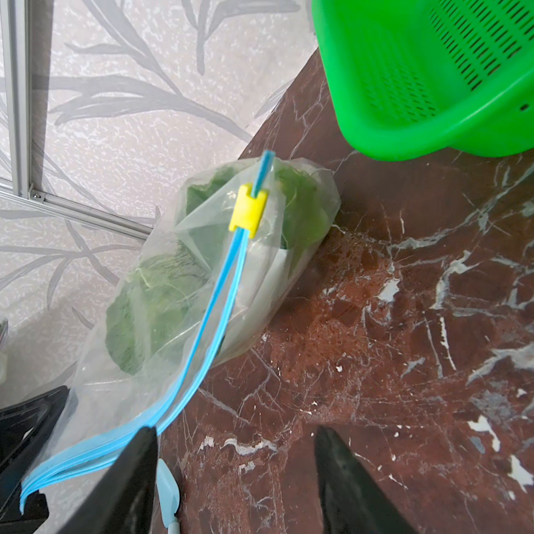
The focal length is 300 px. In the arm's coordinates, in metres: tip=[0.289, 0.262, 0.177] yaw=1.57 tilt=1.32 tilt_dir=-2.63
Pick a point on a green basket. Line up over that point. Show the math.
Green basket: pixel (403, 86)
Going straight down, the gripper lands at: (505, 453)
Gap right in the image ≈ 0.043 m (as if seen from straight overhead; perspective puts the point's pixel left of the landing spot)
Gap up in the image ≈ 0.226 m
Image right, in the arm's axes = (cos(yaw), sin(yaw)) = (cos(1.57), sin(1.57)) = (0.001, 1.000)
Image up, in the arm's axes = (-sin(yaw), cos(yaw)) = (-1.000, 0.001)
Move = gap right × image right + gap up × image up = 0.043 × (0.001, 1.000) + 0.226 × (-1.000, 0.001) = (-0.226, 0.043) m
Goal = tip + move = (0.289, 0.262) + (-0.226, 0.043) = (0.063, 0.305) m
Length of the move = √((-0.226)² + 0.043²) = 0.230 m
Lined up to begin with (within 0.02 m)? 0.230 ≥ 0.02, so no
